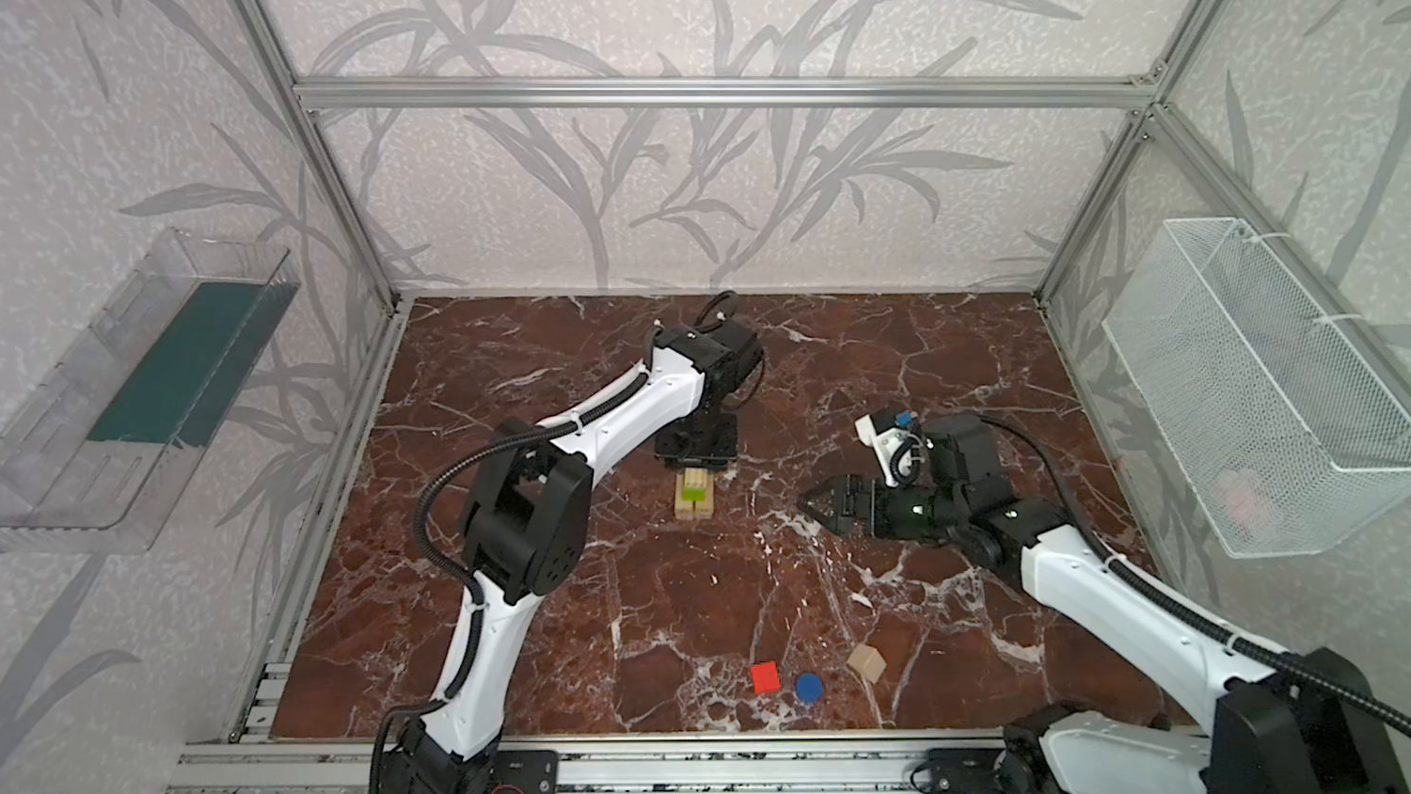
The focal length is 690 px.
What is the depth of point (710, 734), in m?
0.796
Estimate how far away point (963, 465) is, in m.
0.667
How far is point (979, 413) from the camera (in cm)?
108.2
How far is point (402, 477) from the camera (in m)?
1.012
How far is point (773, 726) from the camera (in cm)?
79.6
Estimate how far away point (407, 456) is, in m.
1.031
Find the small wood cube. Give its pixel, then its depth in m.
(868, 662), 0.826 m
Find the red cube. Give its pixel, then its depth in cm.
(764, 675), 82.6 cm
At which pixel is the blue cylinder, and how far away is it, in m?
(809, 686), 0.824 m
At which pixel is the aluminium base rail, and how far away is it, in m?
(717, 783), 0.765 m
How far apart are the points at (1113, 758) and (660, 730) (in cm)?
45.3
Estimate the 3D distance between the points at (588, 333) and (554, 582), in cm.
65.9
